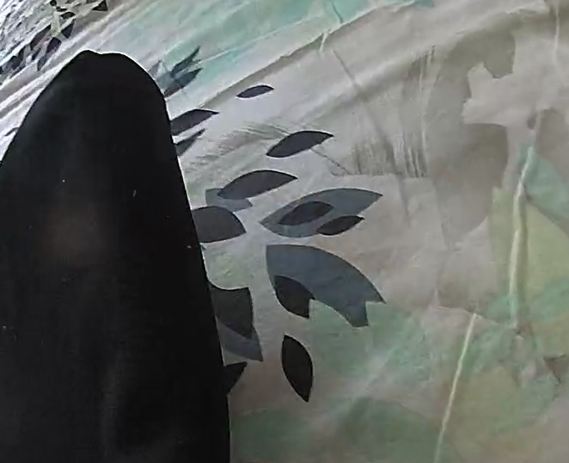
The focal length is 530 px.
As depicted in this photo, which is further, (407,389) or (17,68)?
(17,68)

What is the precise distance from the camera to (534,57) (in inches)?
8.10

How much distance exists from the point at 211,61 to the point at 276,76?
68 mm

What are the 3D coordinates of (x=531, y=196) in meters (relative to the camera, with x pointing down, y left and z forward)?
(-0.016, -0.086, 0.172)

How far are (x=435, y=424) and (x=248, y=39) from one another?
0.27 m

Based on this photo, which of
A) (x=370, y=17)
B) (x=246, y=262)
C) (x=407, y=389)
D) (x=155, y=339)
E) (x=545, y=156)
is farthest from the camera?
(x=370, y=17)

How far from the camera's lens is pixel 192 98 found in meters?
0.32

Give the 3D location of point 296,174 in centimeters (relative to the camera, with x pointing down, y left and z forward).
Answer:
(-2.5, -0.6, 23.1)

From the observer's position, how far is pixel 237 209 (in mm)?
234

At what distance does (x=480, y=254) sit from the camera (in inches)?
6.67

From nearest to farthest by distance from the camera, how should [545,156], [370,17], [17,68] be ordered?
[545,156], [370,17], [17,68]

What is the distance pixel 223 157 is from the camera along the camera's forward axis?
263mm

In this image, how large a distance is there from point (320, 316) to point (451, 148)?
84mm

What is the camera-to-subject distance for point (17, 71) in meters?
0.55

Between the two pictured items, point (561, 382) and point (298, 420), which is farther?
point (298, 420)

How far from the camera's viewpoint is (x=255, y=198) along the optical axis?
0.766 feet

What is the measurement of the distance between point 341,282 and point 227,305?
47mm

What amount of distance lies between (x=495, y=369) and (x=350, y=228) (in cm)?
7.8

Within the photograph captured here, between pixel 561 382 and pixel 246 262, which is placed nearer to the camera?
pixel 561 382

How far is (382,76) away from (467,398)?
0.15 metres

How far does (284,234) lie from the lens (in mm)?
213

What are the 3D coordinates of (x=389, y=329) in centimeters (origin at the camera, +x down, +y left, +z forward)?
(3.0, -3.5, 17.0)

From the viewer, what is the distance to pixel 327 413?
0.16 meters
